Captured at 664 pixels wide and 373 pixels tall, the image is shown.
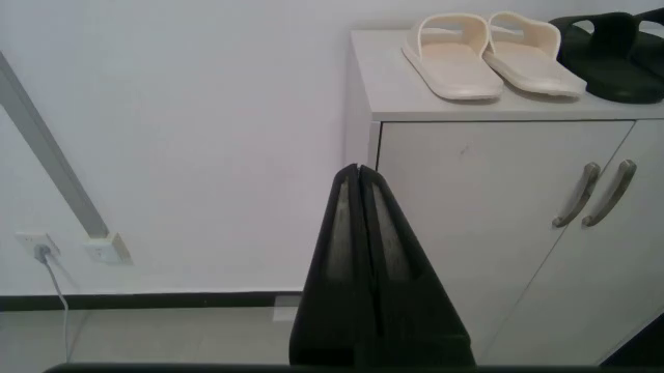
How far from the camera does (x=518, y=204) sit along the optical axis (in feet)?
1.12

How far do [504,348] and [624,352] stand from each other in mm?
211

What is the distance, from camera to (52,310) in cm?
82.4

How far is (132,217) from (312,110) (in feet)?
1.38

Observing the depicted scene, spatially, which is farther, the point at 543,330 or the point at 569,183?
the point at 543,330

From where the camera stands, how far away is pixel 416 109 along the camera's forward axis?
27.0 centimetres

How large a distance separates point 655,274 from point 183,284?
2.819ft

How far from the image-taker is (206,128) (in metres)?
0.55

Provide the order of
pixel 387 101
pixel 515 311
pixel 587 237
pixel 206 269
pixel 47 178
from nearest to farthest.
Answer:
pixel 387 101
pixel 587 237
pixel 515 311
pixel 47 178
pixel 206 269

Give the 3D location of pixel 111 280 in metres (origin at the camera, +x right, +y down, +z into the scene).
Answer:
(-0.506, 0.209, 0.778)

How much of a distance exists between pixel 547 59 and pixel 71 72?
609mm

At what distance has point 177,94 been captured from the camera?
0.51m

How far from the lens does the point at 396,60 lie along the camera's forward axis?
356mm

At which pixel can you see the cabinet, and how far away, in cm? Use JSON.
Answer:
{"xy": [498, 197], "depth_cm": 33.4}

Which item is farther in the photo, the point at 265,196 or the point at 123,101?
the point at 265,196

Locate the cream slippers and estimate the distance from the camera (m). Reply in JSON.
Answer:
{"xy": [493, 54], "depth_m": 0.327}

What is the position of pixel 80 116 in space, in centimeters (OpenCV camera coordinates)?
(-39.2, -11.6, 52.7)

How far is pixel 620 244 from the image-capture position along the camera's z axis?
39.2 cm

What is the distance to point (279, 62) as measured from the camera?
495 millimetres
